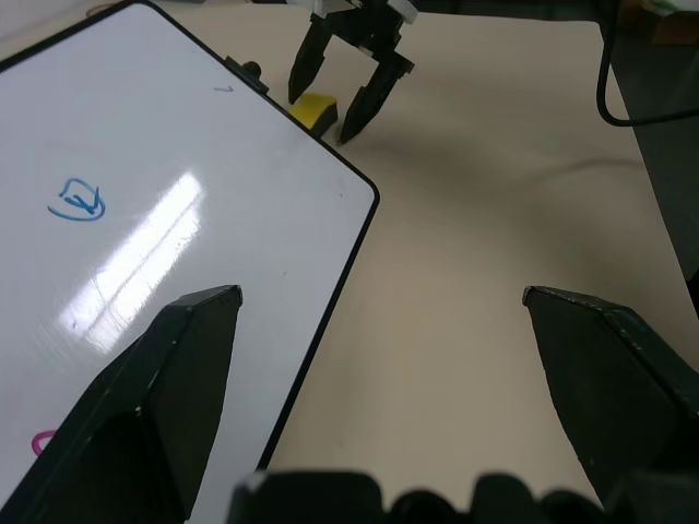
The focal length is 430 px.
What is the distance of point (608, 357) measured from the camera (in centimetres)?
7.3

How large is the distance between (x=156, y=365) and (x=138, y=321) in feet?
0.45

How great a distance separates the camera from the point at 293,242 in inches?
9.83

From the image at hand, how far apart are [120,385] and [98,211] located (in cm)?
16.2

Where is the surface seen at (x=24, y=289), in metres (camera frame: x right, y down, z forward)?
(-0.127, 0.009, 0.167)

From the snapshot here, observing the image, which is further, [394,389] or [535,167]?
[535,167]

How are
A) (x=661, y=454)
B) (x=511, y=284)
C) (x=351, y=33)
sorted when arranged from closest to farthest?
(x=661, y=454) → (x=511, y=284) → (x=351, y=33)

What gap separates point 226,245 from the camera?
0.739 ft

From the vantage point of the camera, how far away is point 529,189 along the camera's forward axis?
1.058ft

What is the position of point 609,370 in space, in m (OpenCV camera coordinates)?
(0.045, 0.018, 0.072)

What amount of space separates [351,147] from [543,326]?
295 millimetres

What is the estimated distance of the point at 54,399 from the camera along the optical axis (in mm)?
158

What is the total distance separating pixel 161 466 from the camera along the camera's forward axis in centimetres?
6.3

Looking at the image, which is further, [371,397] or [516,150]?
[516,150]

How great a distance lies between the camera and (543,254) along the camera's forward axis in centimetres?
27.9

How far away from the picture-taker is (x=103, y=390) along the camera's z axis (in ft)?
0.20

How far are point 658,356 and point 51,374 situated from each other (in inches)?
7.40

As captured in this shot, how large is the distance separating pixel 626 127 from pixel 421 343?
29.3 cm

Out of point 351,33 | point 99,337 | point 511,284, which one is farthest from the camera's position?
point 351,33

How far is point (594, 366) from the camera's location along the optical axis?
76 millimetres

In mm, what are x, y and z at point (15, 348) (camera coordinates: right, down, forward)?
(-123, 31, 159)

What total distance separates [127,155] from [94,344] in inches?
3.80

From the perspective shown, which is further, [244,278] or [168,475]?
[244,278]
